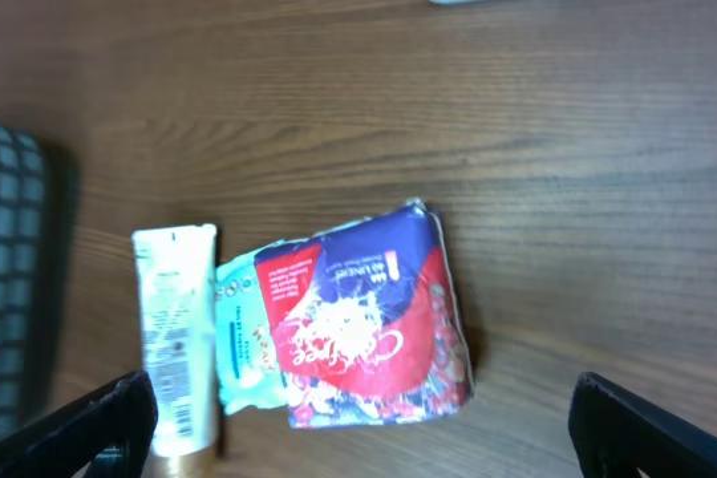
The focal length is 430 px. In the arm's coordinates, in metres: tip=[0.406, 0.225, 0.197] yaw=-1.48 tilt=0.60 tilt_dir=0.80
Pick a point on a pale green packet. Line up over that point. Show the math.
Pale green packet: at (247, 364)
Where the gripper would land: (488, 295)
Error right in the image ≈ -0.170 m
Error up in the image ≈ -0.059 m
Image right, in the arm's axes = (cos(yaw), sin(yaw)) = (cos(-1.48), sin(-1.48)) = (0.091, -0.996)
Image up, in the arm's axes = (-sin(yaw), cos(yaw)) = (0.996, 0.091)
Move = error right × image right + error up × image up = -0.170 × (0.091, -0.996) + (-0.059) × (0.996, 0.091) = (-0.074, 0.164) m
New position = tip + move = (0.406, 0.225) + (-0.074, 0.164) = (0.332, 0.389) m
Distance to move = √((-0.074)² + 0.164²) = 0.180 m
Lined up before moving (within 0.02 m)? 0.180 ≥ 0.02, so no
